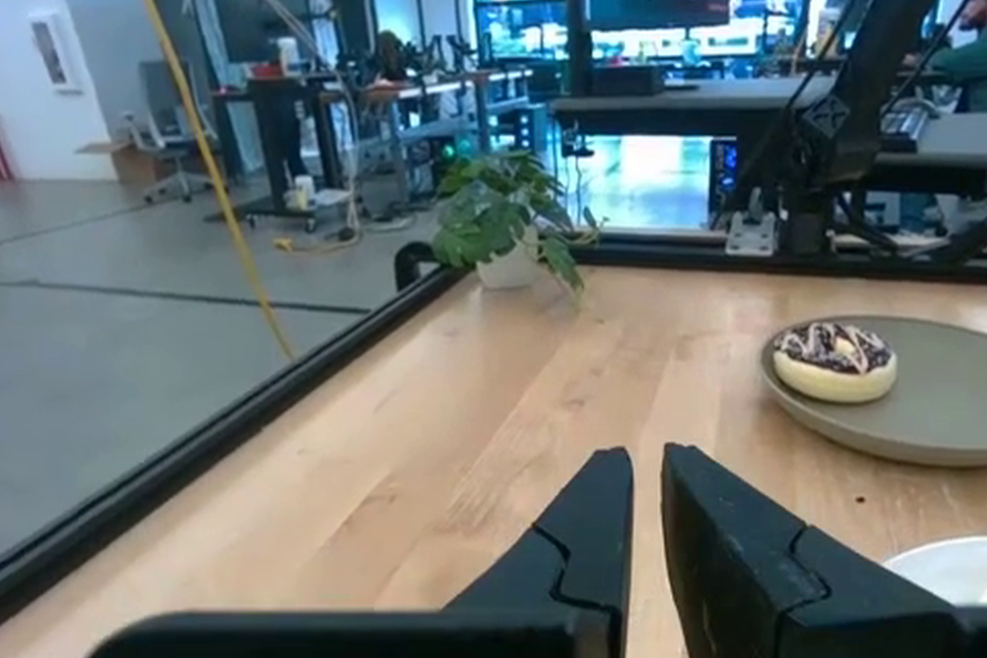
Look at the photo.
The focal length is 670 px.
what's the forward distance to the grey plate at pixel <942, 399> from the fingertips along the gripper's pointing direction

303 mm forward.

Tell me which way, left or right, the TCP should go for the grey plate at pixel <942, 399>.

Right!

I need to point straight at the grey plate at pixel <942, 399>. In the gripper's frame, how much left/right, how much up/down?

230 mm right and 128 mm down.

